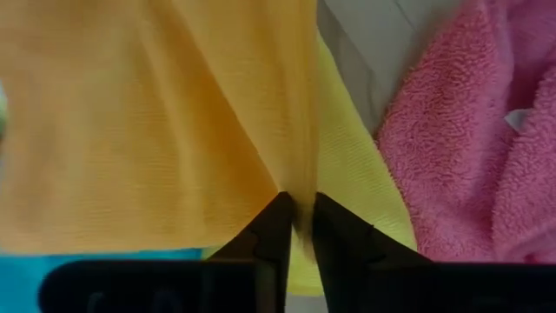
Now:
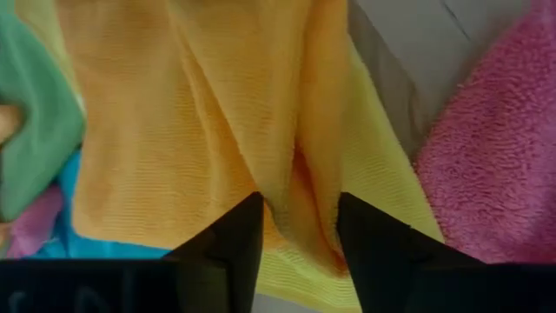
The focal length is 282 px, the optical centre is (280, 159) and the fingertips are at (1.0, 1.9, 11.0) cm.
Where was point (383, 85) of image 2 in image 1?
[344, 70]
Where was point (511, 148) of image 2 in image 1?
[458, 118]
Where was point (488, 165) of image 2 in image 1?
[439, 136]
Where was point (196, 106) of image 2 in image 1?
[160, 89]
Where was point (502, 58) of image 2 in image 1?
[448, 41]
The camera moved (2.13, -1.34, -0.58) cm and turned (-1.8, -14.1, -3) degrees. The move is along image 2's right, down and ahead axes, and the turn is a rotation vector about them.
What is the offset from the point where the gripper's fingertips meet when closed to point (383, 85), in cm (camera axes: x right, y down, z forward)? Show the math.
Match in image 1: (344, 70)
Lens distortion: small
Corrected for the turn = (344, 70) rotated by (1.8, 14.1, 3) degrees = (430, 57)
Shift in x = 430 - 383 = 47 px
Pixels from centre = 430 - 280 = 150 px
Depth = (focal length · move right - pixels from centre · move ahead) / shift = (282 · 2.13 - 150 · (-0.58)) / 47 = (600.66 - (-87)) / 47 = 687.66 / 47 = 14.6 cm
Right of the camera = (x - centre x) · depth / focal length = (383 - 280) · 14.6 / 282 = 5.3 cm
Down from the camera = (y - centre y) · depth / focal length = (85 - 159) · 14.6 / 282 = -3.8 cm
Offset = (right, down, depth) - fingertips = (5.3, -3.8, 14.6) - (1.0, 1.9, 11.0) = (4.3, -5.7, 3.6) cm
If I closed now, would that point be between the fingertips? no
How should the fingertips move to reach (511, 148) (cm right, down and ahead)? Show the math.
Match in image 1: (458, 118)
Lens distortion: small
Corrected for the turn = (458, 118) rotated by (1.8, 14.1, 3) degrees = (580, 112)
Shift in x = 580 - 511 = 69 px
Pixels from centre = 580 - 280 = 300 px
Depth = (focal length · move right - pixels from centre · move ahead) / shift = (282 · 2.13 - 300 · (-0.58)) / 69 = (600.66 - (-174)) / 69 = 774.66 / 69 = 11.2 cm
Right of the camera = (x - centre x) · depth / focal length = (511 - 280) · 11.2 / 282 = 9.2 cm
Down from the camera = (y - centre y) · depth / focal length = (148 - 159) · 11.2 / 282 = -0.4 cm
Offset = (right, down, depth) - fingertips = (9.2, -0.4, 11.2) - (1.0, 1.9, 11.0) = (8.2, -2.3, 0.2) cm
If I closed now, would that point be between the fingertips? no
